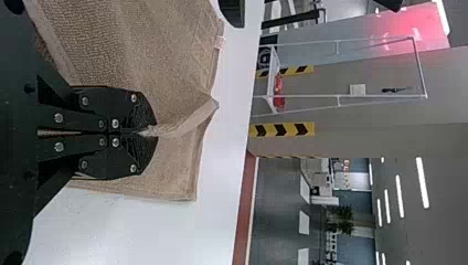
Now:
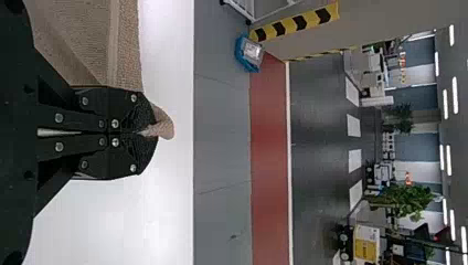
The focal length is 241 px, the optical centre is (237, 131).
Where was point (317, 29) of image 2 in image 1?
[293, 138]
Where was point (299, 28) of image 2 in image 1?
[279, 134]
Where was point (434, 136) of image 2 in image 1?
[370, 241]
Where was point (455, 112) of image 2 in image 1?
[388, 221]
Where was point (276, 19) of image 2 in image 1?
[260, 122]
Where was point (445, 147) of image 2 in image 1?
[380, 255]
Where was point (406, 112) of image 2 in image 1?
[347, 213]
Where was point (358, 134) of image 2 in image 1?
[307, 231]
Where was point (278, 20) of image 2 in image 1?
[261, 123]
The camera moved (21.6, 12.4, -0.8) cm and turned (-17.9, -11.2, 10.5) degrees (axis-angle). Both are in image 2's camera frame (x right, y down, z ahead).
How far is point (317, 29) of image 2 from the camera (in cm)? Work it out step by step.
Match in image 1: (293, 138)
Lens distortion: small
Without the rotation = (293, 138) rotated by (17.9, 11.2, -10.5) degrees = (343, 42)
Shift in x = 343 - 317 = 26 px
Pixels from centre = 343 - 237 = 106 px
Depth = (focal length * move right - pixels from centre * move ahead) / shift = (241 * 21.6 - 106 * (-0.8)) / 26 = (5205.6 - (-84.8)) / 26 = 5290.4 / 26 = 203.5 cm
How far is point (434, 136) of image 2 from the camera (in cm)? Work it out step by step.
Match in image 1: (370, 241)
Lens distortion: small
Without the rotation = (370, 241) rotated by (17.9, 11.2, -10.5) degrees = (439, 137)
Shift in x = 439 - 434 = 5 px, too small to triangulate
Estimated depth: about 1157.9 cm
